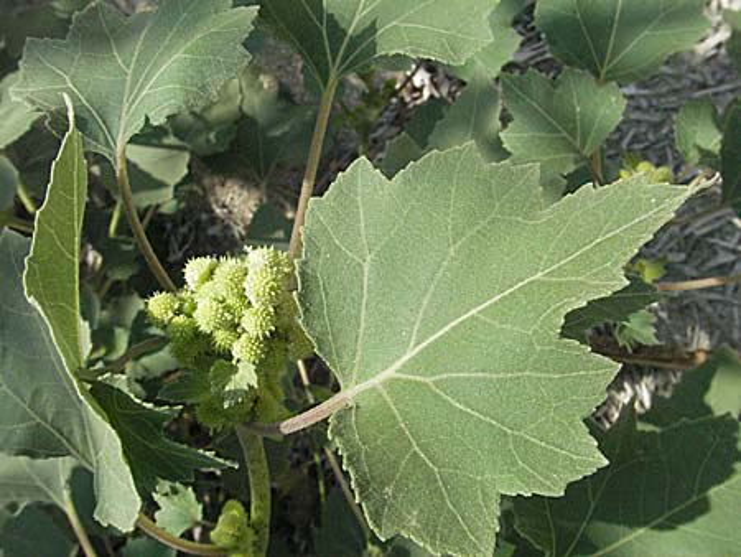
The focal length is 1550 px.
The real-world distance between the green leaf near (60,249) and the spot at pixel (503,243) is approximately 112 millimetres.
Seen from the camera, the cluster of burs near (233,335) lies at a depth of 423 millimetres.
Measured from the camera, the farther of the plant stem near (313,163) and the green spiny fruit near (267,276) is the plant stem.
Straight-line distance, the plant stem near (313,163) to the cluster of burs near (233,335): 87 millimetres.
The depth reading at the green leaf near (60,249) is 388 millimetres.
